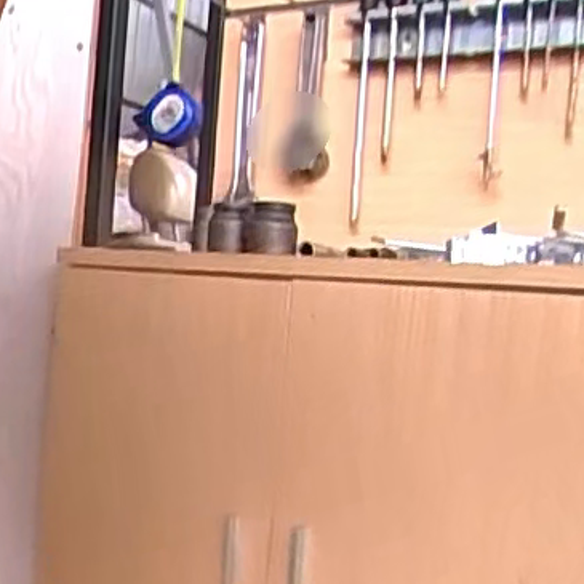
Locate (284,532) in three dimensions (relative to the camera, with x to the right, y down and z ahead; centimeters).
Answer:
(-0.7, 21.6, 83.0)

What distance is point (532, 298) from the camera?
2.417 feet

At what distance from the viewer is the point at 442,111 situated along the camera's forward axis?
3.474 feet

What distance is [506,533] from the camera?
0.726m

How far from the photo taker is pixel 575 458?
0.711 m

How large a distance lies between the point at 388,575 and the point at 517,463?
0.494ft

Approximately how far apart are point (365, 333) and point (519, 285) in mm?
137

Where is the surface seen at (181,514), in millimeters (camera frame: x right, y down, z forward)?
(-106, 214, 886)

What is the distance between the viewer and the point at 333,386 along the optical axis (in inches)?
32.51

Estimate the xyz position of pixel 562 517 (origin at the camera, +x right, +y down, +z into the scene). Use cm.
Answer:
(20.6, 17.2, 70.7)

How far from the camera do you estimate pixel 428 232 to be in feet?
3.416

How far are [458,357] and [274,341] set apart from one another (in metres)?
0.176

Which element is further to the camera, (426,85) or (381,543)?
(426,85)

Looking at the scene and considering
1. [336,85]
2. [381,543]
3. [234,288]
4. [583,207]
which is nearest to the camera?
[381,543]

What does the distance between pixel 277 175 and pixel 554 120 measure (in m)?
0.334

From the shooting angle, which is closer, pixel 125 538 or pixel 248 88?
pixel 125 538

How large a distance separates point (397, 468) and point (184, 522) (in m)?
0.229

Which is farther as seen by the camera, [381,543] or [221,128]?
[221,128]

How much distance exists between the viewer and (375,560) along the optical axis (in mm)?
785

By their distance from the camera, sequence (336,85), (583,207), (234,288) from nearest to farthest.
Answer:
1. (234,288)
2. (583,207)
3. (336,85)

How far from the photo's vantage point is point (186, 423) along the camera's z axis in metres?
0.894

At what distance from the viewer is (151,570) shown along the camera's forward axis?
0.898 m

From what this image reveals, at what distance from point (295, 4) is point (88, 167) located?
32.5cm
